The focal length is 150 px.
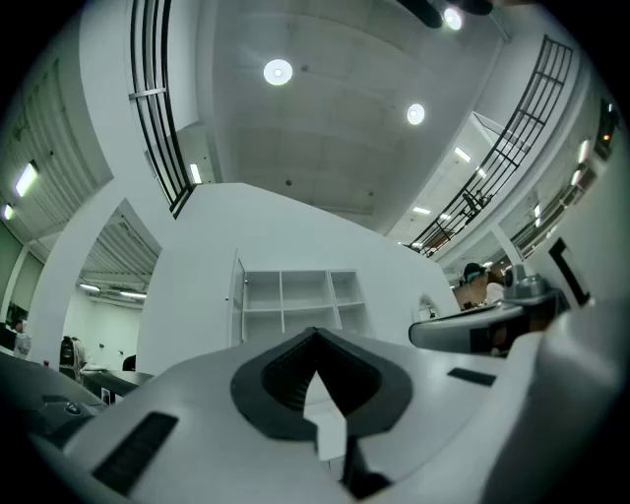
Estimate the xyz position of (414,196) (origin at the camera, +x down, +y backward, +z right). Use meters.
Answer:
(-1.937, -4.218, 3.360)

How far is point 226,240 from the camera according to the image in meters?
1.541

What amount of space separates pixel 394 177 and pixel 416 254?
4015mm

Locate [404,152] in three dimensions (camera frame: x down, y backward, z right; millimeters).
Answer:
(-3389, -3898, 2975)

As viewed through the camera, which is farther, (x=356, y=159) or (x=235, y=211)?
(x=356, y=159)

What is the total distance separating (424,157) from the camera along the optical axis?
3.685 meters

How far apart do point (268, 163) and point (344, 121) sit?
99.95 inches

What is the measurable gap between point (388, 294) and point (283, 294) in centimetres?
116.1

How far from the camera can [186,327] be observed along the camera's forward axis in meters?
0.957

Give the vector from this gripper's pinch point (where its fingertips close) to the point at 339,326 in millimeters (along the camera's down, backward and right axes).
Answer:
(485, -929, 179)

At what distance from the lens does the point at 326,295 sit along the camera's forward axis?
128.1cm

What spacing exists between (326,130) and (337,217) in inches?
126.28

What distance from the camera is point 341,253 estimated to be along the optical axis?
178.9 centimetres

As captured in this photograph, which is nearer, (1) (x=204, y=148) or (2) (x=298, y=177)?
(1) (x=204, y=148)

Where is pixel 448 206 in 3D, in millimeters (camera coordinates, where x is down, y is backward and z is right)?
(-1595, -3797, 4437)

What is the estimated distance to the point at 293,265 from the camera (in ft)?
5.059

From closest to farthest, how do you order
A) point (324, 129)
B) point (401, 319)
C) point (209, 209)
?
point (401, 319)
point (209, 209)
point (324, 129)

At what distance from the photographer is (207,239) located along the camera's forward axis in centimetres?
149.1

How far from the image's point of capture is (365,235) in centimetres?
211.3

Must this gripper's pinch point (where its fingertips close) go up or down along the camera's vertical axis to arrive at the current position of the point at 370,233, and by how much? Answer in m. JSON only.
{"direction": "up", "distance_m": 0.367}

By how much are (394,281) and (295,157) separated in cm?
433.1

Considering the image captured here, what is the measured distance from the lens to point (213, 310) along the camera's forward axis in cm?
110.3

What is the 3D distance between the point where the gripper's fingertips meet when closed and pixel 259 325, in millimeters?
1088

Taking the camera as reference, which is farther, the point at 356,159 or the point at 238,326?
the point at 356,159

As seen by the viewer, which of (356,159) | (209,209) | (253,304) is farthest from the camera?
(356,159)

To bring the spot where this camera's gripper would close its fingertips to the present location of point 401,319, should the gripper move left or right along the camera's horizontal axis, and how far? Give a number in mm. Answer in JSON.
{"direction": "right", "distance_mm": 949}

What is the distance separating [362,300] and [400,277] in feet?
3.020
